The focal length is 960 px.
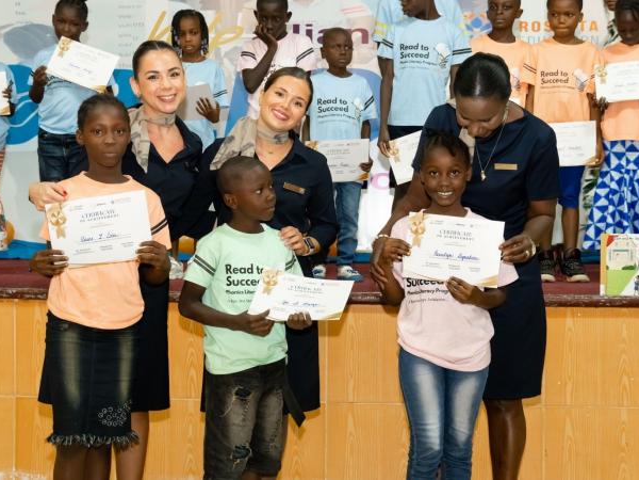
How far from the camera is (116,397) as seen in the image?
337cm

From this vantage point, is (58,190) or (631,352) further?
(631,352)

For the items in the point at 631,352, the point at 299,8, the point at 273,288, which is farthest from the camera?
the point at 299,8

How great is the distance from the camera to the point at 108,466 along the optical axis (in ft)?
11.6

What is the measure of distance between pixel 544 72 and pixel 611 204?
0.90 metres

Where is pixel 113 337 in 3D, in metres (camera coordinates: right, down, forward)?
(-0.72, 0.34, 3.32)

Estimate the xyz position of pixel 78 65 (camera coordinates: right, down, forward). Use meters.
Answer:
(-1.39, -1.00, 5.51)

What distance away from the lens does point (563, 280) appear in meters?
5.79

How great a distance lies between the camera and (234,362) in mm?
3293

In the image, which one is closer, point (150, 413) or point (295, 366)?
point (295, 366)

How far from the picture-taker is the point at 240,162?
3.37 meters

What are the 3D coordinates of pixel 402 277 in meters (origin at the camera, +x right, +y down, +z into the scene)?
(0.30, 0.14, 3.47)

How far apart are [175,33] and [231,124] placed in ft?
3.12

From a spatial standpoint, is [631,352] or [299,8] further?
[299,8]

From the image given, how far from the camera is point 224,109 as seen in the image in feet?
22.3

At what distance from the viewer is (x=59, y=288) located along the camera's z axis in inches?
130

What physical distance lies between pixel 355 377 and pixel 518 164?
141 cm

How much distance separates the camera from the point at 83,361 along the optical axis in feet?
10.8

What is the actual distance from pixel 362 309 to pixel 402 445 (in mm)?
648

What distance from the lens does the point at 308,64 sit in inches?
247

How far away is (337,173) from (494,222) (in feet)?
8.39

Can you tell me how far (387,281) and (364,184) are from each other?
3843mm

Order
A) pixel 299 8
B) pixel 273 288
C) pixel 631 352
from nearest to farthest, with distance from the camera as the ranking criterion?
pixel 273 288, pixel 631 352, pixel 299 8
